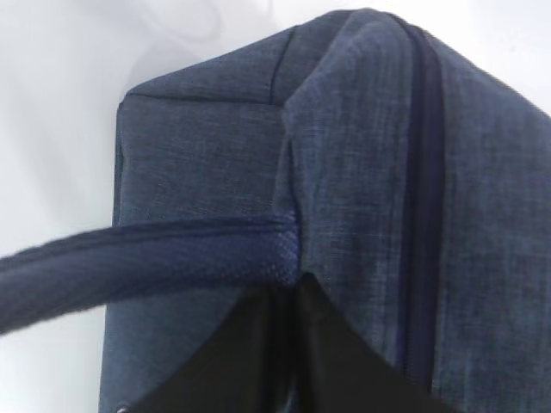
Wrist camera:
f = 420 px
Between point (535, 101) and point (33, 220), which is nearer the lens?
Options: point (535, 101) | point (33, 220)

point (33, 220)

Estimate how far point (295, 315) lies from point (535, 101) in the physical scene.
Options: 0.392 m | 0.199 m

0.392 m

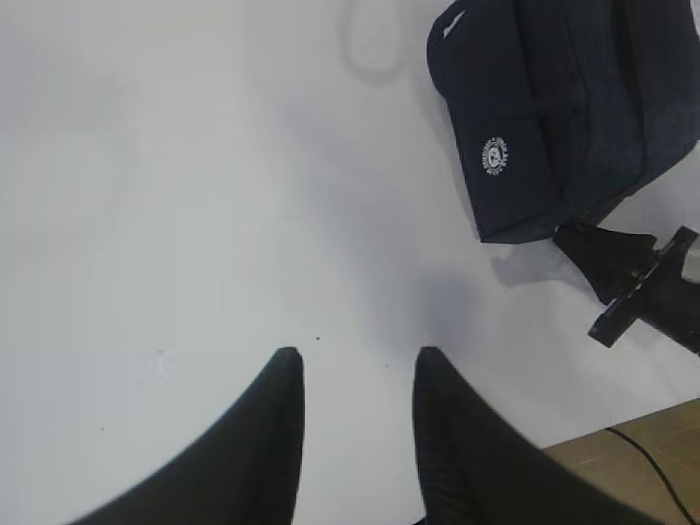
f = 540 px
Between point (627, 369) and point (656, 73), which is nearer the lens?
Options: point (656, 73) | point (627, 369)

point (656, 73)

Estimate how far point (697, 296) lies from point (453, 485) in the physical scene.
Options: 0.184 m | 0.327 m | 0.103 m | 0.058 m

0.327 m

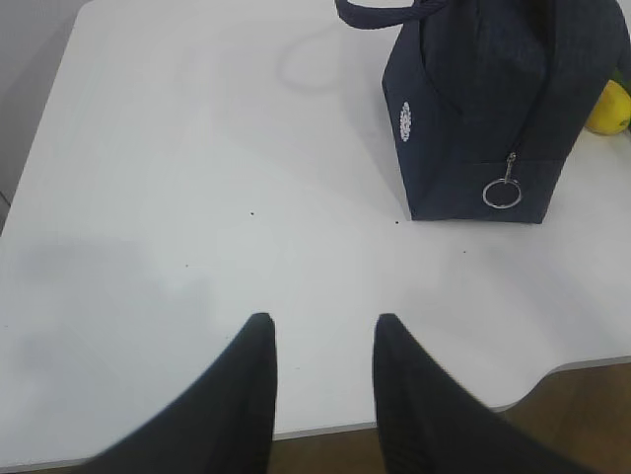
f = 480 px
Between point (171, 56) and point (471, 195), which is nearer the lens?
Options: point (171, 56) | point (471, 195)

point (471, 195)

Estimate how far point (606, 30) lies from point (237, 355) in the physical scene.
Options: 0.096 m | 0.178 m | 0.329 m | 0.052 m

0.329 m

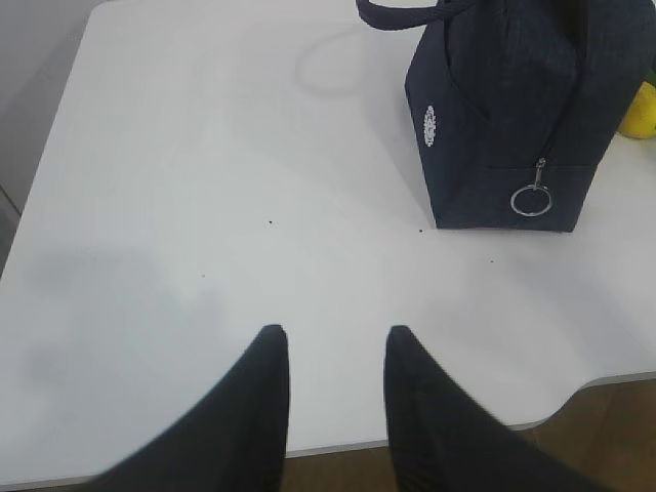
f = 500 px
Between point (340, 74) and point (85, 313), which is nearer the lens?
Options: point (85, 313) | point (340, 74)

point (85, 313)

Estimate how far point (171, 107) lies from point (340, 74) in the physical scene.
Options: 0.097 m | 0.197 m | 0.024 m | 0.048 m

0.197 m

